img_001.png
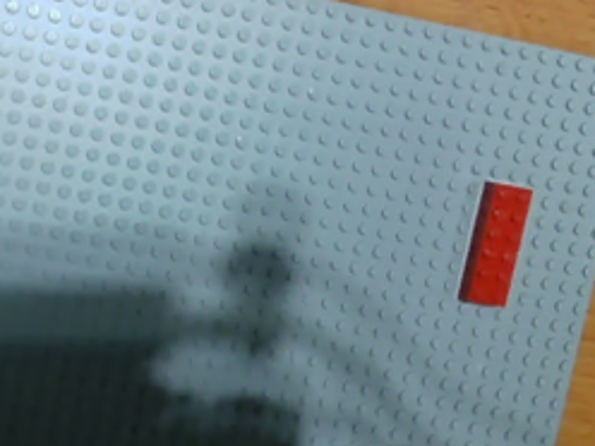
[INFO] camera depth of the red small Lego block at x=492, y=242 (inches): 17.5
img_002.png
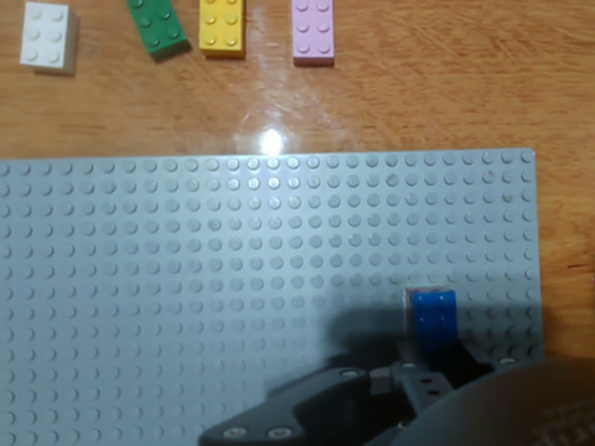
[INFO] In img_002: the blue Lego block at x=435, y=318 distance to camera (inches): 8.4
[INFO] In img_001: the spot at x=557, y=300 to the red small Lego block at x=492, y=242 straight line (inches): 1.6
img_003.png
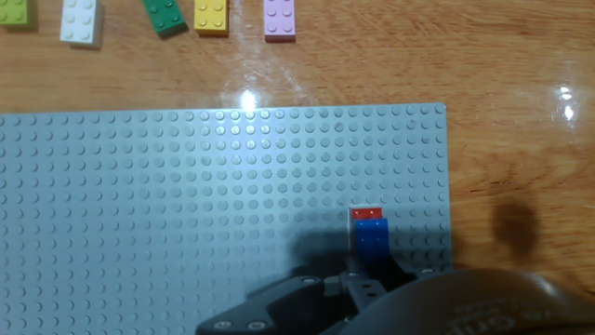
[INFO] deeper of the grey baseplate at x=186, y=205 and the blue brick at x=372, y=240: grey baseplate
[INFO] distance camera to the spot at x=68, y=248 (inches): 8.6
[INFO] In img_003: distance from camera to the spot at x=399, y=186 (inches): 9.0
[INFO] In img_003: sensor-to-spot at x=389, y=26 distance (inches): 9.2
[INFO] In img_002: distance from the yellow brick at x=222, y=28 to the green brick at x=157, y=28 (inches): 1.0
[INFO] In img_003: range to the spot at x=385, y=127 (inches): 9.1
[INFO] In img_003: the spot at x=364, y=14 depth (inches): 9.2
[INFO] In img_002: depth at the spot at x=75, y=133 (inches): 9.1
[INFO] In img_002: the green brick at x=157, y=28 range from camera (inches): 8.7
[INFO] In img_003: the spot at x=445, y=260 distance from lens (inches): 9.1
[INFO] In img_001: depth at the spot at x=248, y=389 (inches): 17.0
